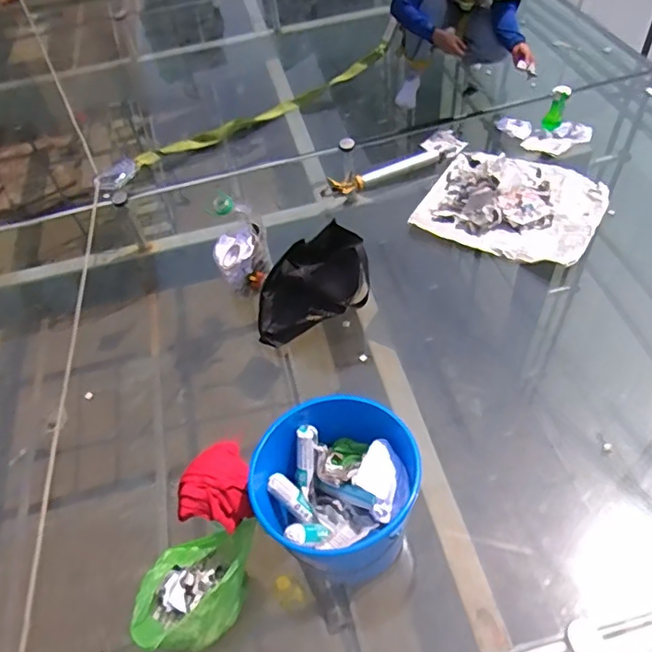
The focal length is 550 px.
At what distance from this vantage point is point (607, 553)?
1379 millimetres

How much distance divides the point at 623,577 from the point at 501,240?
1.17 m

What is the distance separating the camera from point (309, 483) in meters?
1.28

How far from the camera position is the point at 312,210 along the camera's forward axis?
2.75 meters

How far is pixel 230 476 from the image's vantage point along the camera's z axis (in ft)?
4.20

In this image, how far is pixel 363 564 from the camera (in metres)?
1.10

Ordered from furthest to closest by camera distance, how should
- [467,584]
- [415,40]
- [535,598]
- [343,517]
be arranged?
[415,40] → [467,584] → [535,598] → [343,517]

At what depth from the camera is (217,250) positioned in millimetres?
1930

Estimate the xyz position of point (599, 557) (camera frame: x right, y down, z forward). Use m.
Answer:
(0.682, 0.576, 1.370)

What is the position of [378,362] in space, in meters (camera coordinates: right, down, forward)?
(0.224, 0.154, 2.327)

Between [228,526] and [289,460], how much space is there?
19.8cm

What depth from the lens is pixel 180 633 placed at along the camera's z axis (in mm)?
1172

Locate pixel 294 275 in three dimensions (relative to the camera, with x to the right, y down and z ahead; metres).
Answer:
(-0.097, -0.154, 1.684)

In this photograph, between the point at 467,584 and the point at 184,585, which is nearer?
the point at 184,585

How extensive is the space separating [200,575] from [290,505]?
0.900ft

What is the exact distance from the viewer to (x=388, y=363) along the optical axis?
7.520ft

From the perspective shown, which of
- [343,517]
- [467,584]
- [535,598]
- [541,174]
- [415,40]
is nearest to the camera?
[343,517]

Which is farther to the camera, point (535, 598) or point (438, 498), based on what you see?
point (438, 498)

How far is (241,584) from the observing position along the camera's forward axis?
1269 mm

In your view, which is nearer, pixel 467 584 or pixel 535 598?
pixel 535 598

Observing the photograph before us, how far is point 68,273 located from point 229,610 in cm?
174.1

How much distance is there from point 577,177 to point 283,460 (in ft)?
5.55

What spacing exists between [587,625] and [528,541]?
8.83 inches
